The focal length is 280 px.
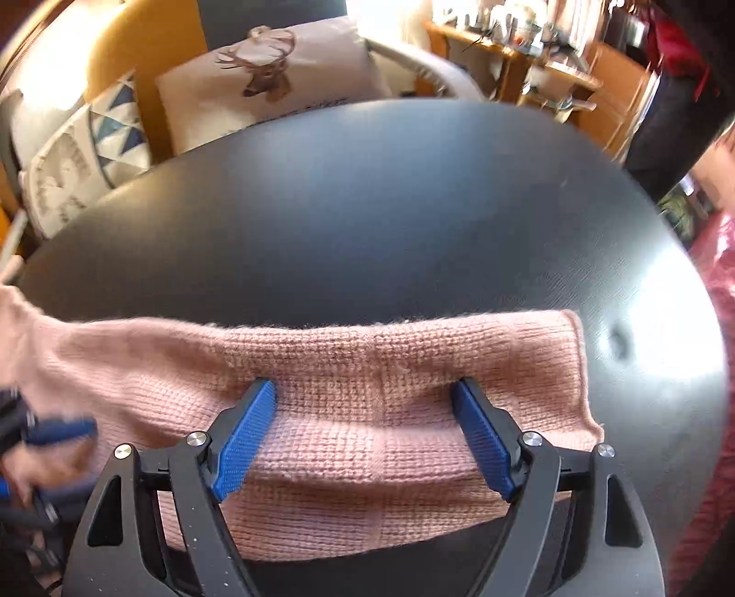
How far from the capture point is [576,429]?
106 mm

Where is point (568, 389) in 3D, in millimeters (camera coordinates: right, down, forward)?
(103, 41, 109)

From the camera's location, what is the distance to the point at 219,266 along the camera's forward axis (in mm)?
177

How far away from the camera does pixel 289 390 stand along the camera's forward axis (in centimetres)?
11.8

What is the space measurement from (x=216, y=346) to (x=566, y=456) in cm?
14.4

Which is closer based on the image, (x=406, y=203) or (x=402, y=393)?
(x=402, y=393)

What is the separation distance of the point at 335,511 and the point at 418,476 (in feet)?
0.134

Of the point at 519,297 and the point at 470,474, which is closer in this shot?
the point at 470,474

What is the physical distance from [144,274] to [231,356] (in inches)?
5.48

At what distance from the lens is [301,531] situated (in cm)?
9.4

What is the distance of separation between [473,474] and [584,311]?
0.146 metres

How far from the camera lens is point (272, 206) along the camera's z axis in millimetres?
203

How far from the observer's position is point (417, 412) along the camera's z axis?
11.5 cm

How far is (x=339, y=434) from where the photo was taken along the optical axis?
4.21 inches

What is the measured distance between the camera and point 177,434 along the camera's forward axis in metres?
0.100

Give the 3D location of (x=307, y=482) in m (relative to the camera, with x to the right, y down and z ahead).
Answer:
(-0.022, 0.070, 0.095)

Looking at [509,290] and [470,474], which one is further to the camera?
[509,290]

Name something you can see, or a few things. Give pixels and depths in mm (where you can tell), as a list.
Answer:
- beige deer-print cushion (275,82)
- sweater (367,381): 117 mm
- black round table (367,206)
